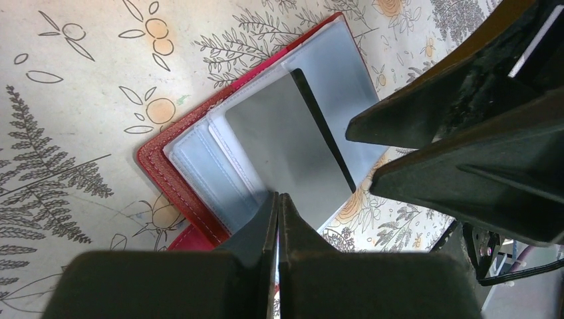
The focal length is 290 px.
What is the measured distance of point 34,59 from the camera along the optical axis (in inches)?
3.99

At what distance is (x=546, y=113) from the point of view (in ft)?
0.328

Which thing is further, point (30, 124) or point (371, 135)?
point (371, 135)

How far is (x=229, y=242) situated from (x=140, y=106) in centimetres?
7.7

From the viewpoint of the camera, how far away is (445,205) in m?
0.125

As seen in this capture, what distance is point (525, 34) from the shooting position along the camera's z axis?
0.136m

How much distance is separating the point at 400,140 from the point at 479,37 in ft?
0.211

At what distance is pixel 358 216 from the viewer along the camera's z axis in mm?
208

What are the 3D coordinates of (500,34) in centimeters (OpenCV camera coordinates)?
(10.4, -6.2, 13.6)

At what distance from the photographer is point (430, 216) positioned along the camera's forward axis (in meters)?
0.271

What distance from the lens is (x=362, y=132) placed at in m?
0.160

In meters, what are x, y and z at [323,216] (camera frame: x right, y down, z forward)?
(0.024, 0.033, 0.173)

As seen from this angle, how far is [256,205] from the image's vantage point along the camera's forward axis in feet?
0.476

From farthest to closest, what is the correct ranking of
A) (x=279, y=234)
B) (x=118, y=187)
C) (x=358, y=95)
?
1. (x=358, y=95)
2. (x=118, y=187)
3. (x=279, y=234)

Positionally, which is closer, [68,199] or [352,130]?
[68,199]

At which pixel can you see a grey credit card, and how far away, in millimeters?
(286, 139), 156 millimeters

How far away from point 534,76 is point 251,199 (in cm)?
15.9

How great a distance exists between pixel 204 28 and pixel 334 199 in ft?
0.394
